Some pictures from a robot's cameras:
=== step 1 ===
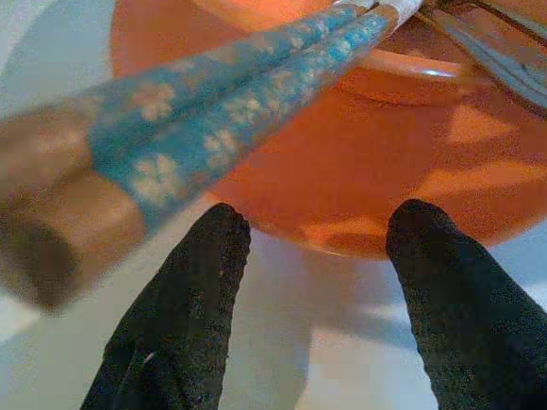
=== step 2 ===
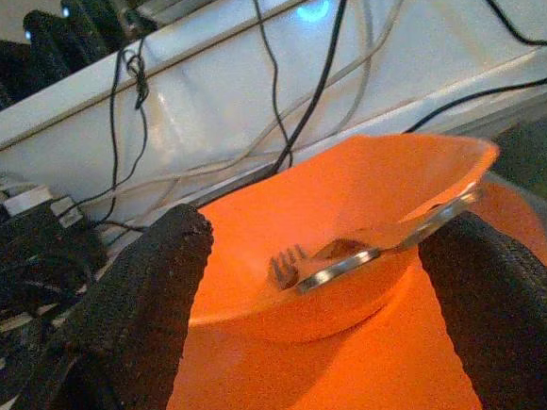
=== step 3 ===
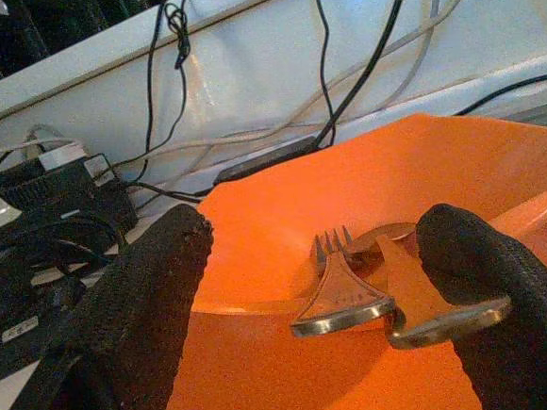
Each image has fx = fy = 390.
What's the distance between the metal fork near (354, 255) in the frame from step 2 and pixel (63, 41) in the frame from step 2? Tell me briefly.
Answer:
roughly 600 millimeters
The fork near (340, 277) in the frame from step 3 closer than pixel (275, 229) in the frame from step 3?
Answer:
yes
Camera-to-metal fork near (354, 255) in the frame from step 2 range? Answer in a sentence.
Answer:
That's 89 millimeters.
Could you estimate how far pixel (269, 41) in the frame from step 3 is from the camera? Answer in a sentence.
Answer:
That's 440 millimeters.
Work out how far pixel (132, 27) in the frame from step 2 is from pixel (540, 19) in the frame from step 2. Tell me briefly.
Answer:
Estimated: 492 millimeters.
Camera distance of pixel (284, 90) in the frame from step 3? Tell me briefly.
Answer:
About 460 millimeters.
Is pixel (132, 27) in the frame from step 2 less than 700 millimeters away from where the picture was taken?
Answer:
yes
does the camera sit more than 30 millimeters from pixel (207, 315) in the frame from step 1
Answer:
yes
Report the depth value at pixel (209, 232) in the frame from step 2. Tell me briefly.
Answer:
Close to 109 millimeters.
